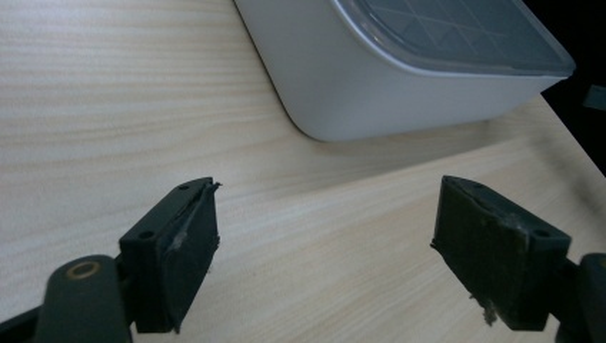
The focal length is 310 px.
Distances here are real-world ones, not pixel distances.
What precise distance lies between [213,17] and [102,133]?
0.124 meters

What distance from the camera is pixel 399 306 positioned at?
18.4cm

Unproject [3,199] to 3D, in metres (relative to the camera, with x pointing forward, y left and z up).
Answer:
(0.117, 0.114, -0.010)

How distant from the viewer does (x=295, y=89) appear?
0.192 meters

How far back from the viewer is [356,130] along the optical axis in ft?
0.682

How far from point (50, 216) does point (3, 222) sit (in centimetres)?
1.3

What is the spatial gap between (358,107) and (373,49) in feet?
0.139

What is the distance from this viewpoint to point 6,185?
12.0 cm

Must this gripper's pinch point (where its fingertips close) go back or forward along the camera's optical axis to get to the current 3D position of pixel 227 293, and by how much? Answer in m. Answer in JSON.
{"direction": "forward", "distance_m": 0.027}

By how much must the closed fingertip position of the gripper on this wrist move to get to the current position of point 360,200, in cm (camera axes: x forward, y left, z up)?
(9.5, -2.9, -1.2)

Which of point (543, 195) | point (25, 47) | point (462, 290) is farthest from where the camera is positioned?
point (543, 195)

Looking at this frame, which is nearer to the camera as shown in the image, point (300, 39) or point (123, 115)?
point (123, 115)

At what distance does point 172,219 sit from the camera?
7.2 cm

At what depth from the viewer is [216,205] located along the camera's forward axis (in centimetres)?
15.8

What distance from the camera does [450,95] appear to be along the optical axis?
21.3 cm

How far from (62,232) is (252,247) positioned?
0.079 metres

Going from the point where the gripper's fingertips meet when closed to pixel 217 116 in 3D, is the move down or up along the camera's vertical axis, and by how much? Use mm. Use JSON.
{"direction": "up", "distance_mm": 40}

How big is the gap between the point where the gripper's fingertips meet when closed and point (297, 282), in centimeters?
6.9

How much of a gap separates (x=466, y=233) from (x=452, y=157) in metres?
0.233

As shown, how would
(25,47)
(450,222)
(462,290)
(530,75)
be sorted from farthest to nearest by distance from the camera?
1. (530,75)
2. (462,290)
3. (25,47)
4. (450,222)

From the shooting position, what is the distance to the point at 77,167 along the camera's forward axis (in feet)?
0.441

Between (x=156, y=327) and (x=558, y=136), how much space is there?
0.612m

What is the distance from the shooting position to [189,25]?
207mm

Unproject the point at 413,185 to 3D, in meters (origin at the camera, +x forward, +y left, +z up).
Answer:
(0.245, -0.087, -0.010)

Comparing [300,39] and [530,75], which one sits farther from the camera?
[530,75]

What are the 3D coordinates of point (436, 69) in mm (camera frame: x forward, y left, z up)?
(163, -70, 54)

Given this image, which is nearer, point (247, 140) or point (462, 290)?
point (247, 140)
